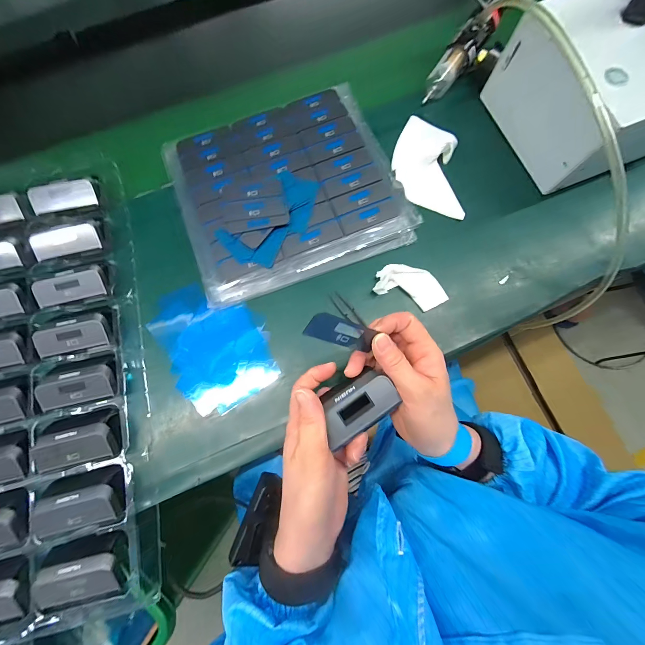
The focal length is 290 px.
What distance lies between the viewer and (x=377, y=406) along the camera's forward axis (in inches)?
9.49

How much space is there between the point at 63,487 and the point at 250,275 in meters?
0.284

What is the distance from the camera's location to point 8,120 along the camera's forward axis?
71.3 centimetres

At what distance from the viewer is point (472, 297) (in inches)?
13.91

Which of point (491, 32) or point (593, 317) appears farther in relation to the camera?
point (593, 317)

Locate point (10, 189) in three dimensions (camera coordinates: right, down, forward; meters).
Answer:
(-0.379, -0.161, 0.352)

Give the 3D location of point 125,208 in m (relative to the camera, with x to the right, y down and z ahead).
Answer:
(-0.253, -0.147, 0.371)

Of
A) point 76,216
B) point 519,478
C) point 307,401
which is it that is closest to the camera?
point 307,401

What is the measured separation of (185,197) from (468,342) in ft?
1.248

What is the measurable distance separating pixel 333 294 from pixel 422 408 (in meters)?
0.166

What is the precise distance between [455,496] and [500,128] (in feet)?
1.495

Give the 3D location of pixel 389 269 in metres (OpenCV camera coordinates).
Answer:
(0.077, -0.061, 0.334)

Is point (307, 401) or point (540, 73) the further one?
point (540, 73)

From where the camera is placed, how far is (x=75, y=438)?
0.946 ft

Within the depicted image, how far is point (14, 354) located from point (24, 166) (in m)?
0.243

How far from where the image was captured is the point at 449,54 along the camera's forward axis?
38.8 centimetres

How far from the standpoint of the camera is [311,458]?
21.1 centimetres

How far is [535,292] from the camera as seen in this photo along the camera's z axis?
34.4cm

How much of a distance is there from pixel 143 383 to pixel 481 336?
38.8 cm

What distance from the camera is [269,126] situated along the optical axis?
0.377 metres

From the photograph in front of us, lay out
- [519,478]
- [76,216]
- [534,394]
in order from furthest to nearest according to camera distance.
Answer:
[534,394]
[76,216]
[519,478]

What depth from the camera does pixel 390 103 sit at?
0.413m

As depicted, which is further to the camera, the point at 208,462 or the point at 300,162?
the point at 300,162
